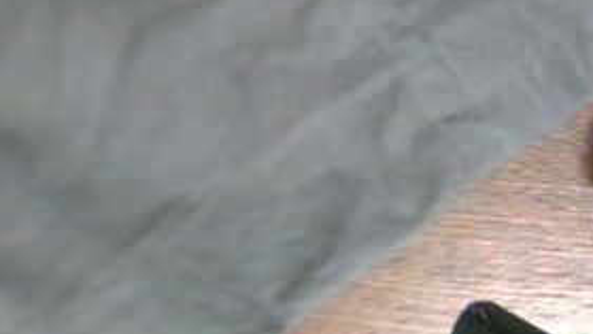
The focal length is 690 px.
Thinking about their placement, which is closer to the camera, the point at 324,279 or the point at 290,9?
the point at 290,9

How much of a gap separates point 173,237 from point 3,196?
5.7 cm

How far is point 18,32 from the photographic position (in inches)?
7.85

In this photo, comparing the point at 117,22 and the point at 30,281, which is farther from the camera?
the point at 30,281

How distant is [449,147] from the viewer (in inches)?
8.33

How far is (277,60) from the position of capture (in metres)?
0.204

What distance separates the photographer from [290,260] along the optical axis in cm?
22.0

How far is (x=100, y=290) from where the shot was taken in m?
0.221

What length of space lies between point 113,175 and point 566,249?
0.441 ft

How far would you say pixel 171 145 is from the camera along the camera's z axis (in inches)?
8.26

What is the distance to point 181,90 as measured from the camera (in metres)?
0.205

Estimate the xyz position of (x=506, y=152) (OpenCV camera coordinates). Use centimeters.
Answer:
(5.8, -0.5, 21.2)

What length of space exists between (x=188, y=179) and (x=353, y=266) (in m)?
0.056

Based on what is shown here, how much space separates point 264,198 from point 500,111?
7.2cm

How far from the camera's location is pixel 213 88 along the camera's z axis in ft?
0.674

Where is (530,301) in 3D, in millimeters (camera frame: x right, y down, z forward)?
(66, 38, 224)

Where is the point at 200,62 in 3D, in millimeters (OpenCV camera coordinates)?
(-29, -31, 203)

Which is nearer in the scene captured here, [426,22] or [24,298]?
[426,22]

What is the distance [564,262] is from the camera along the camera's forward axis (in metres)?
0.221
